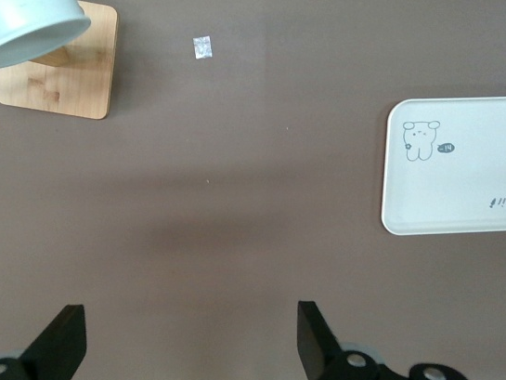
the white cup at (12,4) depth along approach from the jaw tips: 0.096 meters.
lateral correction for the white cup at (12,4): Left.
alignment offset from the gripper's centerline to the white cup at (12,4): Left by 0.130 meters / up by 0.172 meters.
